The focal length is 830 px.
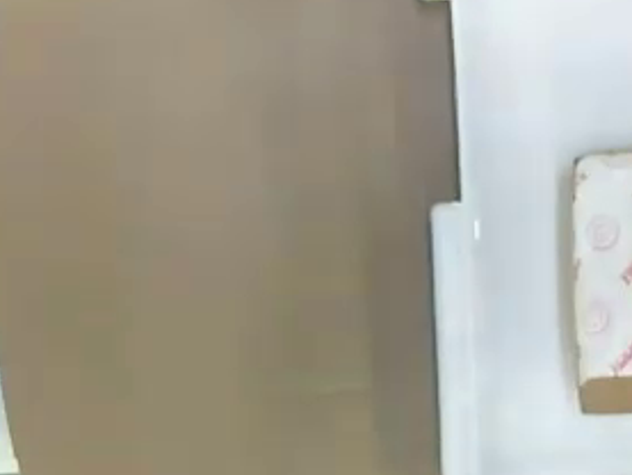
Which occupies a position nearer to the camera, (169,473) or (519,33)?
(519,33)

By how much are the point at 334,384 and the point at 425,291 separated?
2.71 inches

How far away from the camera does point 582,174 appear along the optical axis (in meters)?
0.391

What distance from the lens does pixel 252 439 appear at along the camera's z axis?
436mm

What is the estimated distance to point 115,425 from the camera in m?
0.437

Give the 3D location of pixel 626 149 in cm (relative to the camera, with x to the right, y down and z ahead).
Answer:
(15.4, -4.6, 39.3)

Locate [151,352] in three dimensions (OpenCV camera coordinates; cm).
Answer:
(-8.8, 6.0, 43.1)

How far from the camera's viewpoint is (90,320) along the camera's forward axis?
1.409ft

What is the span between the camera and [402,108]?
0.411 meters

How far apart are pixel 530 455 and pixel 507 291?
3.58 inches

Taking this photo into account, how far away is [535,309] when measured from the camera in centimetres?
41.2

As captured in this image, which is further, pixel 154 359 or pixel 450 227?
pixel 154 359

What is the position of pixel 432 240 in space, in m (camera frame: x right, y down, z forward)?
(0.056, 0.001, 0.397)

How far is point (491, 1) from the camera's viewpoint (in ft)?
1.293

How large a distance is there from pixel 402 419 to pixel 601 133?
182 mm

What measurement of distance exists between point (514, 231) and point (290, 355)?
0.432 feet

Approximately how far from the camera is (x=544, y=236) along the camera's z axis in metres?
0.407

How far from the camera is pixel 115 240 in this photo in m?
0.424

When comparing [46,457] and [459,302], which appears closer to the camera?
[459,302]

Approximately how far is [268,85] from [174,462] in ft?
0.680

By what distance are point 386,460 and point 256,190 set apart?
6.29 inches
